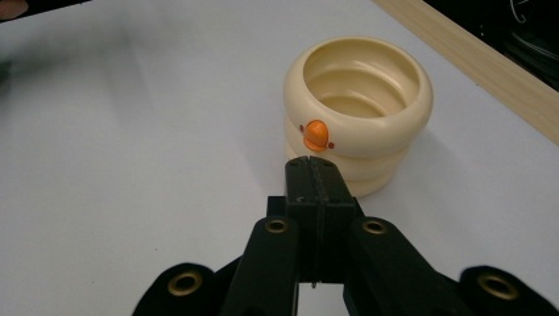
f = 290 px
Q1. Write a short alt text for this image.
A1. A black gripper in front of a cream ridged cup with an orange decoration.

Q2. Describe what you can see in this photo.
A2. A cream-coloured, rounded container with ridged sides and a small orange decoration stands on a white surface. It is open at the top and looks empty. A closed black gripper is in front of it, and a light wood-coloured edge runs across the upper right corner.

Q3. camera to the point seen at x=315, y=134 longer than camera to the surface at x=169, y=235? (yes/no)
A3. no

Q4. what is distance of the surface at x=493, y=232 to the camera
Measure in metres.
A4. 0.231

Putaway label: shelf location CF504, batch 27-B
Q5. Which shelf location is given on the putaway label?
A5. The shelf location is CF504.

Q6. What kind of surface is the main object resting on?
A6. It is resting on a flat, plain white surface.

